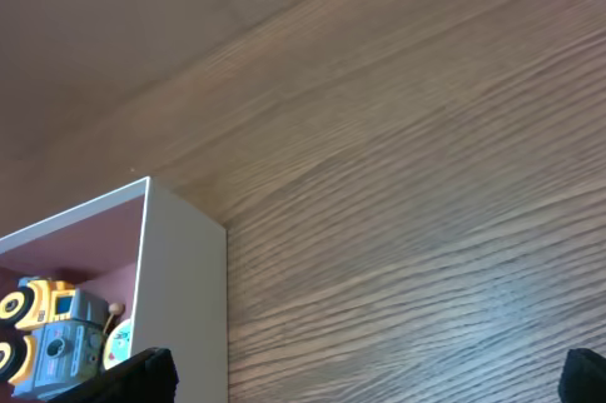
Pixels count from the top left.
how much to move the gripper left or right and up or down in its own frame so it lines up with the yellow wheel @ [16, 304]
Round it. Shift 11 inches left and 5 inches down.
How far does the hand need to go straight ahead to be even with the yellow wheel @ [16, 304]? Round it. Roughly 8 inches ahead of the tips.
